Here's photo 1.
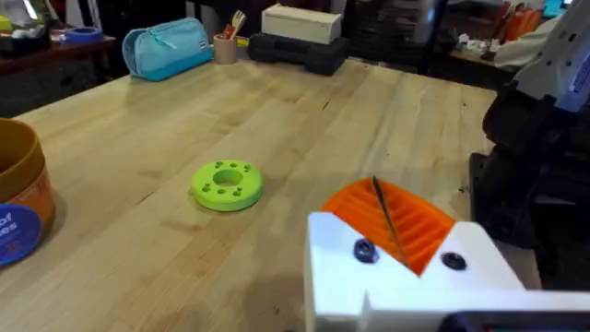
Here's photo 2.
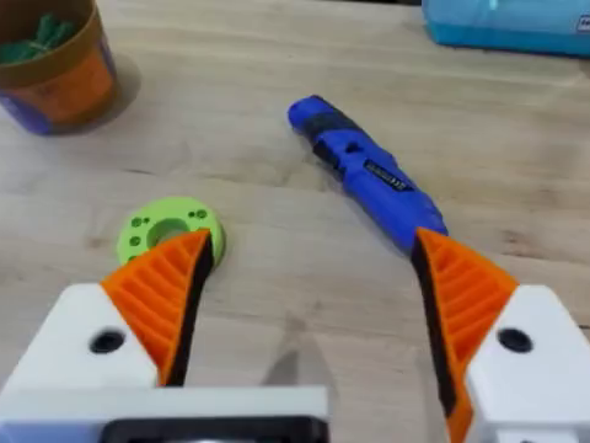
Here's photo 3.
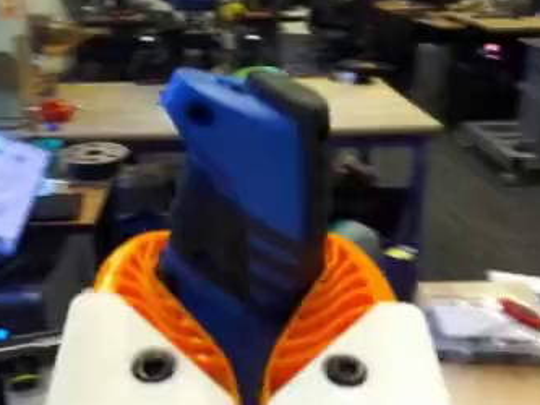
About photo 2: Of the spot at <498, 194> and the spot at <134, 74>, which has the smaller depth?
the spot at <498, 194>

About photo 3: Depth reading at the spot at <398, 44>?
around 655.0 cm

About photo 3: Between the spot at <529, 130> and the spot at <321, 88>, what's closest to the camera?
the spot at <321, 88>

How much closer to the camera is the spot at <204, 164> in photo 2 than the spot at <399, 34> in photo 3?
617.3 cm

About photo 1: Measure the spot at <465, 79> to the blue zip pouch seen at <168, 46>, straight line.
around 162.3 cm

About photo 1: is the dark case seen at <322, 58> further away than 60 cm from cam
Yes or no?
yes

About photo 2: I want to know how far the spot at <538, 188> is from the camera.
around 37.3 cm

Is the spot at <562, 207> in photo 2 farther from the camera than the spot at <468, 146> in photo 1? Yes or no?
no

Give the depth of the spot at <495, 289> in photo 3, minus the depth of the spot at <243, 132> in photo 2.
63.4 cm

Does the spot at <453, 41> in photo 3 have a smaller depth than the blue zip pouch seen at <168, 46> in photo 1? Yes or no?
no

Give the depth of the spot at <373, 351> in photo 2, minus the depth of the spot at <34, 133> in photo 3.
-201.9 cm

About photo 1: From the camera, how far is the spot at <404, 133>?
around 63.0 cm

